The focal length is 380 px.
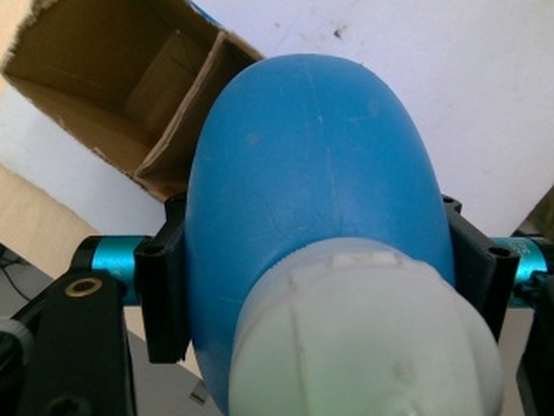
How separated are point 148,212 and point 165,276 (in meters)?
0.328

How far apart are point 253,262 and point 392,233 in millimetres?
30

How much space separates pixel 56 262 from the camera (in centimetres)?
41.9

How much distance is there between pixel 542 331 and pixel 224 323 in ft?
0.206

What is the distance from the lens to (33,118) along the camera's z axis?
38.2 cm

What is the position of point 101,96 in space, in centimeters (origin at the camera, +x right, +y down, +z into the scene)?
(-15.2, -9.7, 32.3)

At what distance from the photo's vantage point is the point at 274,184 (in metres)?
0.080

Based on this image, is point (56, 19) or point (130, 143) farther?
point (130, 143)

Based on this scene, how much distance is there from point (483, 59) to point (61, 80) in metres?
0.362

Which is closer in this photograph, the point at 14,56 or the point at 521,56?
the point at 14,56

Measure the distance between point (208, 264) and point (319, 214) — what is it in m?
0.026

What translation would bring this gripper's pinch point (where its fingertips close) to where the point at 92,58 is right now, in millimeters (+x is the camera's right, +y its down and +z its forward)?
(-148, -121, 168)

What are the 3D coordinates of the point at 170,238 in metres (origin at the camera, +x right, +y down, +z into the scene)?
(-0.025, 0.007, 0.089)

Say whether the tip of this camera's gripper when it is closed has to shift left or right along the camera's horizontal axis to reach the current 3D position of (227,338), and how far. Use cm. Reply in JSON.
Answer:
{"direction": "left", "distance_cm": 1.9}

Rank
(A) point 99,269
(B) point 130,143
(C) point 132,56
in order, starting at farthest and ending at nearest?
(C) point 132,56, (B) point 130,143, (A) point 99,269

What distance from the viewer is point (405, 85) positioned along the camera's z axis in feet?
1.177

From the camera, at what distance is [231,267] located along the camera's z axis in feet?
0.257

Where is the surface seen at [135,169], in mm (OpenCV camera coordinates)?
(-88, -24, 233)

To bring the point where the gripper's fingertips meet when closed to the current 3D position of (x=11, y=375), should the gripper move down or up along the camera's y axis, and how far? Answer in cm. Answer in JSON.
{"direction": "down", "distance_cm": 2.2}

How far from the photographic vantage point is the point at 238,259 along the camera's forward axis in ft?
0.256

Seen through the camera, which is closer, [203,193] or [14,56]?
[203,193]

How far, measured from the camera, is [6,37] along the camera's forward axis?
38.4cm

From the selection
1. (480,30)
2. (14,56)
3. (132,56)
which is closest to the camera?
(14,56)

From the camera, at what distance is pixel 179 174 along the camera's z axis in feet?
0.896

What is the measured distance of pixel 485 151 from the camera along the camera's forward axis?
0.364 metres

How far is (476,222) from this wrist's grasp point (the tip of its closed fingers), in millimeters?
323
